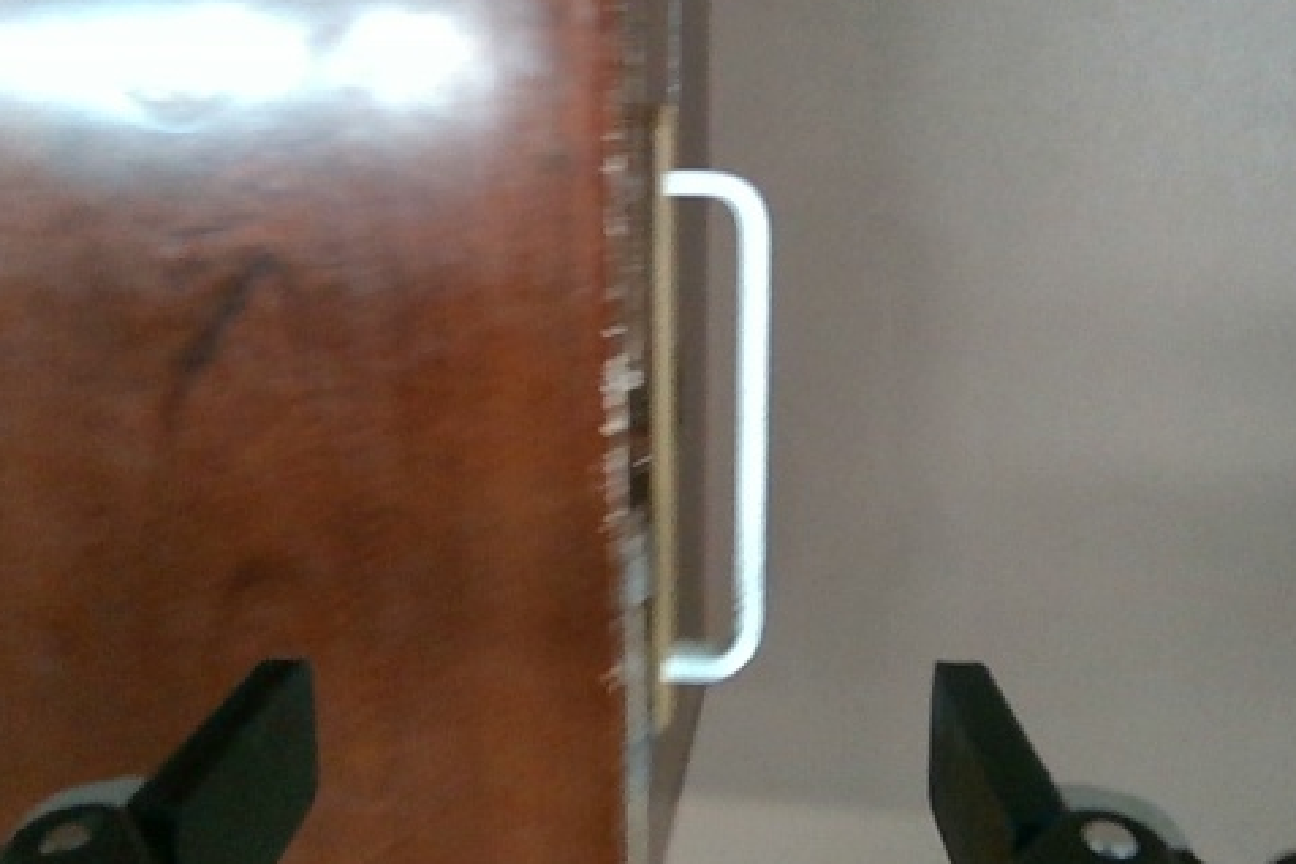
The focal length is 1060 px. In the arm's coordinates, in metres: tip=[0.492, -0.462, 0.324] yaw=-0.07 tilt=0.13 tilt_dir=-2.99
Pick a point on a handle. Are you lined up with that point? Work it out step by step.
Handle: at (694, 661)
Spot straight below the gripper: (759, 367)
Error right in the image ≈ -0.013 m
Error up in the image ≈ -0.075 m
Image right, in the arm's axes = (cos(yaw), sin(yaw)) = (cos(-0.07), sin(-0.07)) = (0.998, -0.070)
Image up, in the arm's axes = (-sin(yaw), cos(yaw)) = (0.070, 0.998)
Move = error right · image right + error up · image up = -0.013 · (0.998, -0.070) + (-0.075) · (0.070, 0.998) = (-0.018, -0.074) m
Target = tip + move = (0.492, -0.462) + (-0.018, -0.074) = (0.474, -0.536) m
Length of the move = √((-0.018)² + (-0.074)²) = 0.076 m
Lined up (within 0.02 m)? 0.076 ≥ 0.02, so no
